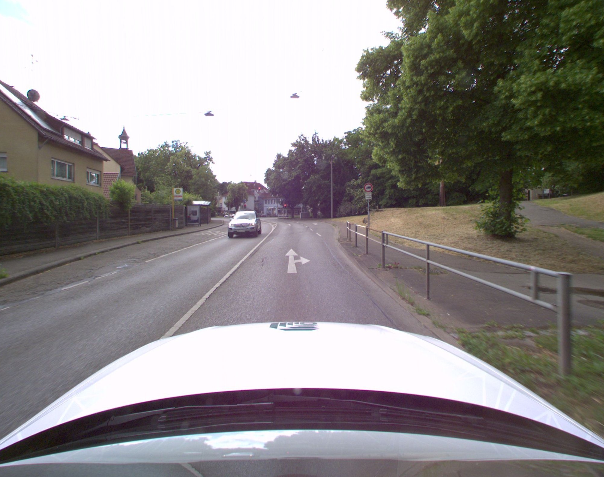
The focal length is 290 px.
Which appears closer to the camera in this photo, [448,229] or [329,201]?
[448,229]

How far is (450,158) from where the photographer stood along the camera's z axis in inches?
418

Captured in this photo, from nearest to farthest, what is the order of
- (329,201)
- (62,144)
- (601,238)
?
(601,238)
(62,144)
(329,201)

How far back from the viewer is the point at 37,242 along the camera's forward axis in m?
10.3

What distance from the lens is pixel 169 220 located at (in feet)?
75.5

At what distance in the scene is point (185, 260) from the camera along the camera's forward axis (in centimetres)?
982

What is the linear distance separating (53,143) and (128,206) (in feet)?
33.4

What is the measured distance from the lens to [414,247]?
11135 mm

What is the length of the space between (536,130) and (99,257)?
13.8 meters

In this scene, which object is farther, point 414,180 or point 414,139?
point 414,180

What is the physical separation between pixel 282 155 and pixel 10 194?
5347cm

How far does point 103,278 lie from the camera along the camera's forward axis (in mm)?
7091

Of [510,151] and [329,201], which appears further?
[329,201]

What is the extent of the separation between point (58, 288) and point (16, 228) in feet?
18.1

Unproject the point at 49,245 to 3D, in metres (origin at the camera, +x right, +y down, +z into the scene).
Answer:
(-9.78, 0.27, 10.88)

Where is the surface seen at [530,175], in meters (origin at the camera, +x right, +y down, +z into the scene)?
(8.42, -2.32, 10.95)

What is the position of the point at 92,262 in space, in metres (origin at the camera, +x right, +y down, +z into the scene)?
(-6.58, 0.73, 8.94)

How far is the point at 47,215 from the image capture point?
33.6 ft

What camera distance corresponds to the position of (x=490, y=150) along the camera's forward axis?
1005 cm

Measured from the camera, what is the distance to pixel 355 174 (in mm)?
55684

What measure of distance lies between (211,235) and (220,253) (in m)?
9.61

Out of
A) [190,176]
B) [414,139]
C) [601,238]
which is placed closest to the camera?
[414,139]

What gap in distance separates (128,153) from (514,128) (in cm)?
5580
